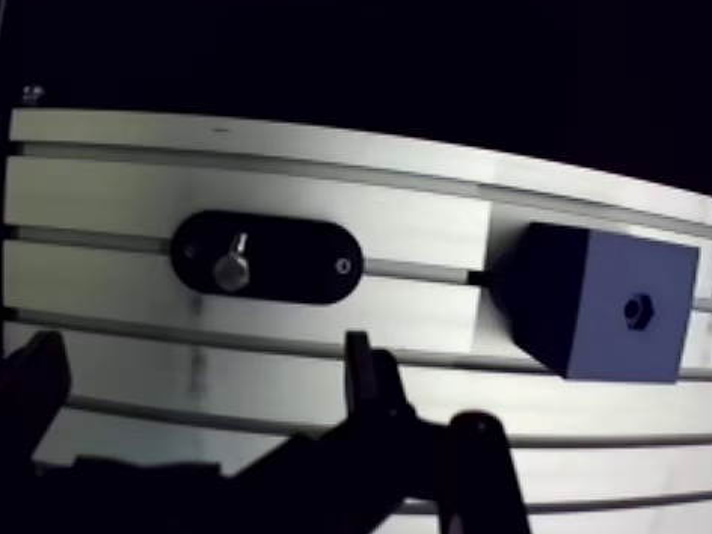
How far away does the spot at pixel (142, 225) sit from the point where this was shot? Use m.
0.305 m
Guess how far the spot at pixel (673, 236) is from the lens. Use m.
0.343 m
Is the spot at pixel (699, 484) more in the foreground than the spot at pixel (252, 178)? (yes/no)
No
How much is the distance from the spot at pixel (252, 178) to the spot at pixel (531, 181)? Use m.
0.160 m
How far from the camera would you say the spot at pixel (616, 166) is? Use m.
0.334 m
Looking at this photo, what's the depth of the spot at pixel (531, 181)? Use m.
0.327 m
